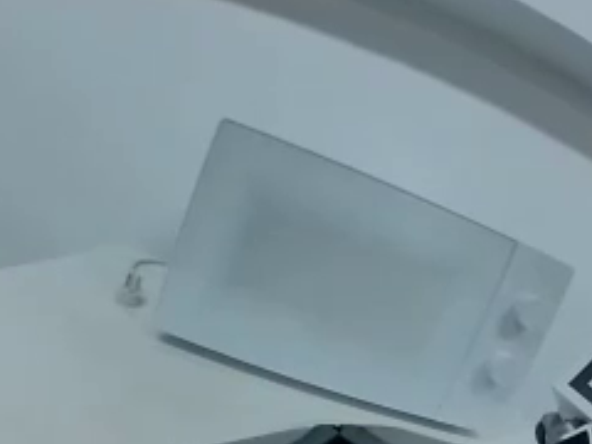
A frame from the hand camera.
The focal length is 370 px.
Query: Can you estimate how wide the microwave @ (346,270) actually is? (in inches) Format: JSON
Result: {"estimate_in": 9.9}
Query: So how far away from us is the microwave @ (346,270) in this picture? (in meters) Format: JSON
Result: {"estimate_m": 0.395}
